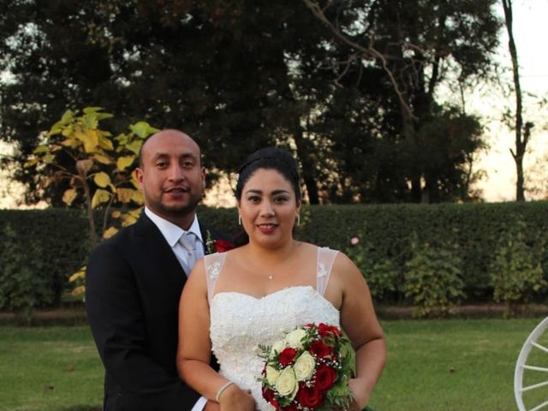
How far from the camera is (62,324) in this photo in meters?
12.9

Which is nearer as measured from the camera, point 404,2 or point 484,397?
point 484,397

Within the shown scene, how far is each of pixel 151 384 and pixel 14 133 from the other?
1337 centimetres

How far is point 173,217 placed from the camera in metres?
3.45

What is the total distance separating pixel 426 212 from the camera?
12922 millimetres

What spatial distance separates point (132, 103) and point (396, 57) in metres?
4.86

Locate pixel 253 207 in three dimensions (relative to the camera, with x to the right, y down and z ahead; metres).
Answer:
(-0.07, 0.01, 3.07)

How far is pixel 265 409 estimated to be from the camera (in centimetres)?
307

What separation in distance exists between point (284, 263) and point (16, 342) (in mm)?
8665

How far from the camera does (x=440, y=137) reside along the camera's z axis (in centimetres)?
1471

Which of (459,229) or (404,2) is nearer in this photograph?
(459,229)

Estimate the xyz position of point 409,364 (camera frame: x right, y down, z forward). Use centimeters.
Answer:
(141, 166, 863)

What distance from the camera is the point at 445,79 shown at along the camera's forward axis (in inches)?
641

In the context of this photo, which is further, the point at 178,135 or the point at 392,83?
the point at 392,83

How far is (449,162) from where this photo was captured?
1547cm

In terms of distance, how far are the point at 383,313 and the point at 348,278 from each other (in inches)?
384

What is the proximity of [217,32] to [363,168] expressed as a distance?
3.81 meters

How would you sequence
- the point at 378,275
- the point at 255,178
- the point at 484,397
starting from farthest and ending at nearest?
1. the point at 378,275
2. the point at 484,397
3. the point at 255,178

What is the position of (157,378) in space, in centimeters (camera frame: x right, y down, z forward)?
(-43, 64, 304)

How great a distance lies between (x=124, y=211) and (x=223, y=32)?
3.73m

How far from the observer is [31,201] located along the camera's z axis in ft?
53.2

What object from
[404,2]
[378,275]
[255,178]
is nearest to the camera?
[255,178]

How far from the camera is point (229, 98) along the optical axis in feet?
49.1
